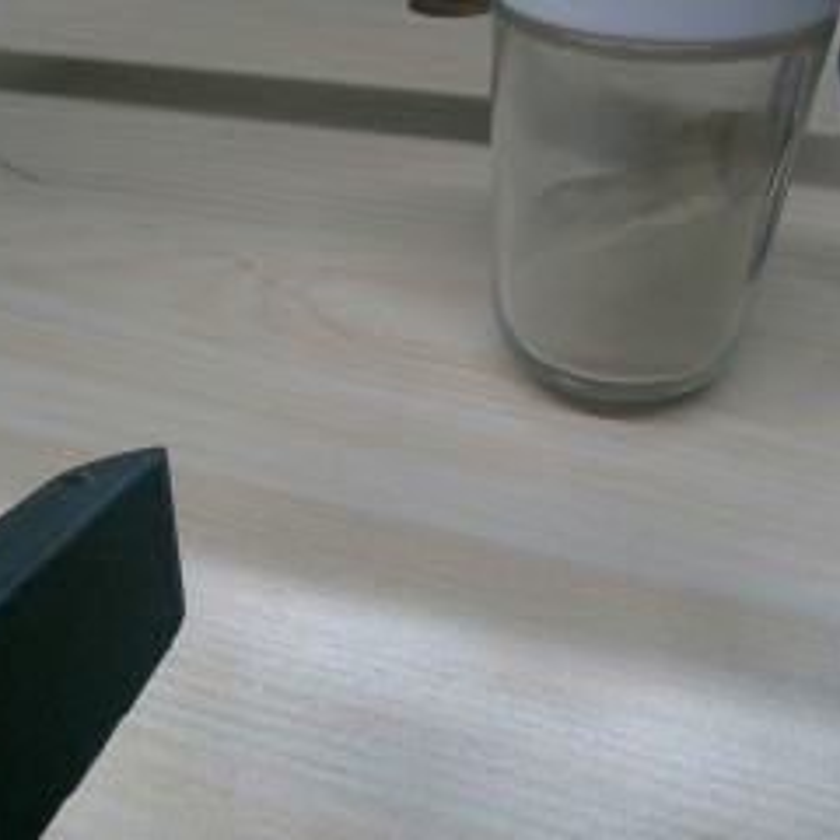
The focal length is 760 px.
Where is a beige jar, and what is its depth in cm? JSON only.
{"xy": [642, 211], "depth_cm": 20.3}
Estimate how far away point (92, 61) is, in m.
0.46
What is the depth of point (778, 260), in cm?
30.9
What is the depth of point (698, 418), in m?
0.25
